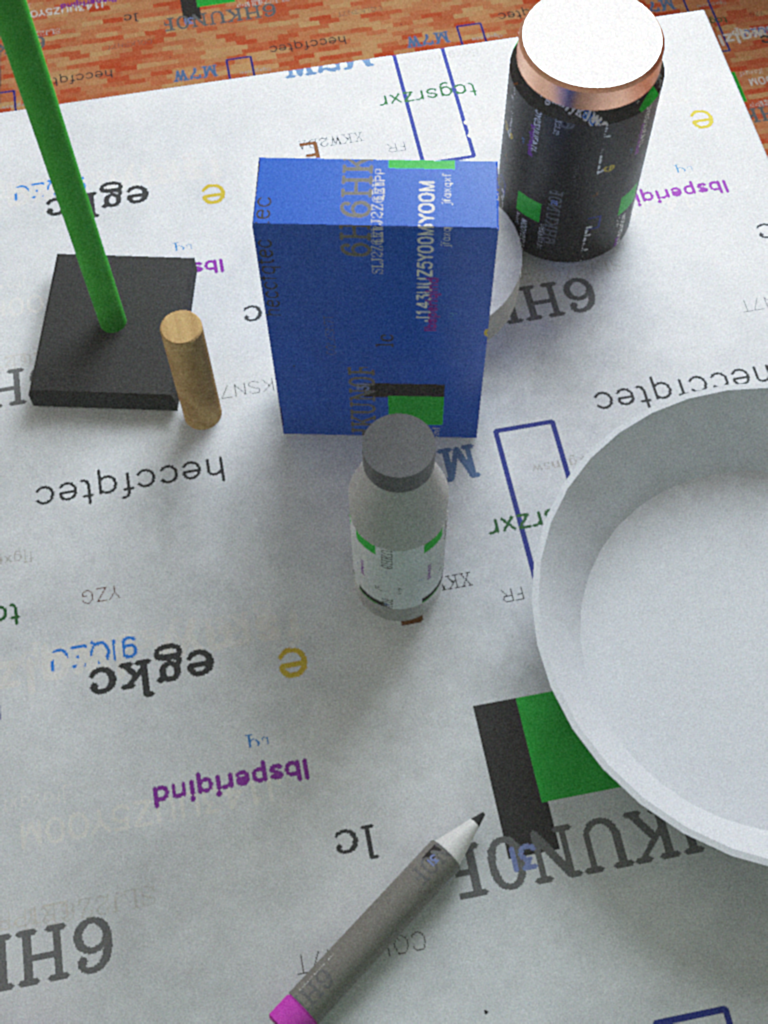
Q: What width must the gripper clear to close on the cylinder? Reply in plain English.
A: The real width of the cylinder is roughly 2.0 cm.
